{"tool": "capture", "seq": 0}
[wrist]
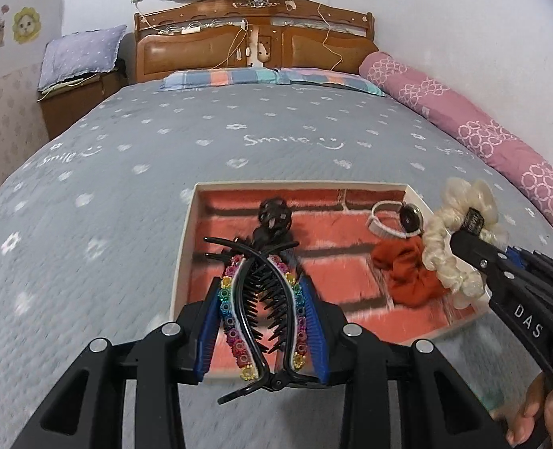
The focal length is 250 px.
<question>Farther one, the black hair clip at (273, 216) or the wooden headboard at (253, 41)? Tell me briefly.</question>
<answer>The wooden headboard is further away.</answer>
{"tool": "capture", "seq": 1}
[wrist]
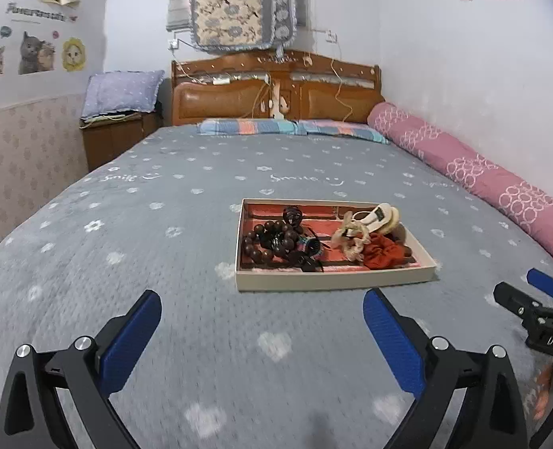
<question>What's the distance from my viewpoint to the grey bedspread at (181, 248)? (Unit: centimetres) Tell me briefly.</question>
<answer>About 40.9 centimetres.</answer>
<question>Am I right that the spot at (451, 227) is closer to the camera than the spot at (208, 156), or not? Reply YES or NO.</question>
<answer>YES.</answer>
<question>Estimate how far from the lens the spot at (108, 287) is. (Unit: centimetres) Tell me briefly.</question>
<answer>I'd estimate 29.7 centimetres.</answer>
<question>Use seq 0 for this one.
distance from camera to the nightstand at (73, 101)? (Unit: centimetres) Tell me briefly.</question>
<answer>Estimated at 104.9 centimetres.</answer>
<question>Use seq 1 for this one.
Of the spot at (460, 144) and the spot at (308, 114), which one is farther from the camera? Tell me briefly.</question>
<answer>Farther: the spot at (308, 114)</answer>
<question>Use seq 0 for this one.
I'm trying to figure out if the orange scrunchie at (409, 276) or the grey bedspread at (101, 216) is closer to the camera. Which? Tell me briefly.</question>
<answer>The orange scrunchie is closer.</answer>
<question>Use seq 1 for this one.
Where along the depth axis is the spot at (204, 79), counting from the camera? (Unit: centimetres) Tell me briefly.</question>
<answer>About 169.4 centimetres from the camera.</answer>
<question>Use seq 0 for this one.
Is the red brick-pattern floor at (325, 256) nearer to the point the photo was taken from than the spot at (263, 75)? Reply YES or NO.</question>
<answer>YES.</answer>
